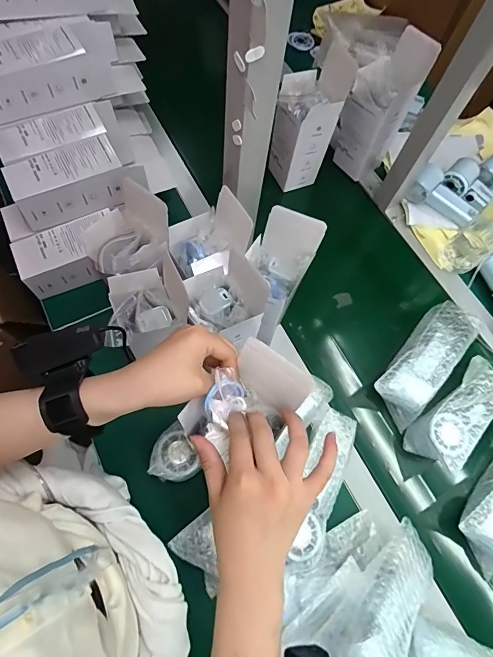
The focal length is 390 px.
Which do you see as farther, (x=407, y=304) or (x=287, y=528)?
(x=407, y=304)

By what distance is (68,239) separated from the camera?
60.7 cm

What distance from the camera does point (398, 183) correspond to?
68.9cm

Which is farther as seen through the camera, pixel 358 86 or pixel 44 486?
pixel 358 86

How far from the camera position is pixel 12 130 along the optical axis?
0.58 meters

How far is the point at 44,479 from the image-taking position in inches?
16.81

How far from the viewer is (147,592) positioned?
0.40m

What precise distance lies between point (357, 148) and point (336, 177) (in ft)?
0.34

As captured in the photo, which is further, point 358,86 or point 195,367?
point 358,86

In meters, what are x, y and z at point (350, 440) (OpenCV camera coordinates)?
(0.142, 0.151, 0.538)

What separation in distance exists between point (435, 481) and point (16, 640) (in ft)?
2.04

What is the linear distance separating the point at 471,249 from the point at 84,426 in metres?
0.65

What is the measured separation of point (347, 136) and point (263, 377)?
58.5 cm

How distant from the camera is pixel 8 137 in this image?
1.930 ft

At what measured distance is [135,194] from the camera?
0.45 m

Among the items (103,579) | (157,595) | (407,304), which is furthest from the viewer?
(407,304)

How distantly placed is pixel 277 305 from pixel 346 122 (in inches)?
17.23

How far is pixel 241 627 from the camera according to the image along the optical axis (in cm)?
28.8

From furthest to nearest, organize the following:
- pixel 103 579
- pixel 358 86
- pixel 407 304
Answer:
pixel 407 304, pixel 358 86, pixel 103 579

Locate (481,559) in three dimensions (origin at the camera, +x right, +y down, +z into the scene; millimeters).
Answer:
(319, 310, 544)

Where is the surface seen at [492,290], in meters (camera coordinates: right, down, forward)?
(0.434, -0.069, 0.682)

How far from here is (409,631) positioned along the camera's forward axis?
452mm

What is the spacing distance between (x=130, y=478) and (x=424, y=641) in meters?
0.39
